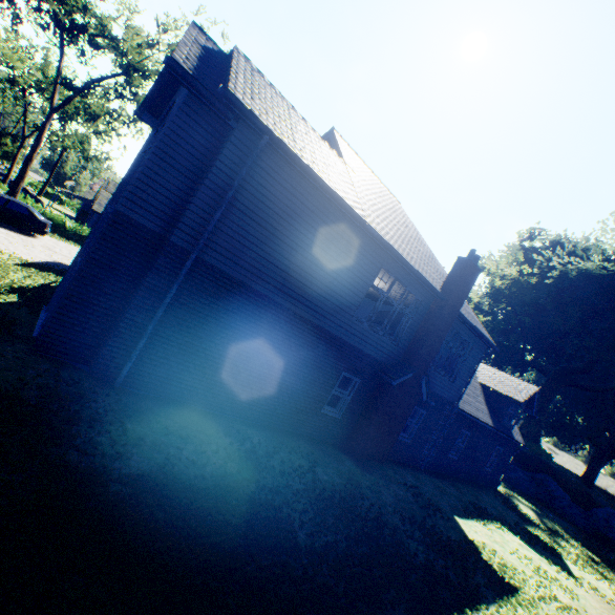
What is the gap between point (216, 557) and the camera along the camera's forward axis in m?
5.03

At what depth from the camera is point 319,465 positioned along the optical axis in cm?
968

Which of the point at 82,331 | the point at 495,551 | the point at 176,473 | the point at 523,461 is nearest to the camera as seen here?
the point at 176,473

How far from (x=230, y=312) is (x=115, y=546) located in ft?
17.7

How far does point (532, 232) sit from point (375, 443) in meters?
52.1

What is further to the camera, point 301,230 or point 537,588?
point 537,588

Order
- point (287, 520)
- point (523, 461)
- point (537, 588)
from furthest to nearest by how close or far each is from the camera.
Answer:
point (523, 461), point (537, 588), point (287, 520)

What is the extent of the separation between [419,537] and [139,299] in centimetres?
953

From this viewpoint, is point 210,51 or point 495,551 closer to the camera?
point 210,51

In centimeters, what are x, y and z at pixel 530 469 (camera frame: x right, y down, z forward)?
(2033, 1472, 3150)

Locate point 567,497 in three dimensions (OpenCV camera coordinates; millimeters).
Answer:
(21665, 15834, 28952)

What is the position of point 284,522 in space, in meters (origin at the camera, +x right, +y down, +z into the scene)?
(-0.45, 4.26, 6.79)

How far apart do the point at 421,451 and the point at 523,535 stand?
18.2 feet

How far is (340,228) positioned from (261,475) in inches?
272

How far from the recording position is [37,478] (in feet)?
15.2

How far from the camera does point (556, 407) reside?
53714mm

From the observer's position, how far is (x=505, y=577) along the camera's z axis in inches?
390

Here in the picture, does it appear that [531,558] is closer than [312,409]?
No

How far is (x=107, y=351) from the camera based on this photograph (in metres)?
7.48

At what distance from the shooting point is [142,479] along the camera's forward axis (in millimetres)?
5742

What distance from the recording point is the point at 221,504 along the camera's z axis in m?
6.15

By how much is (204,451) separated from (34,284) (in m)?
9.71

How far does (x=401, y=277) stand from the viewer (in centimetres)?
1206
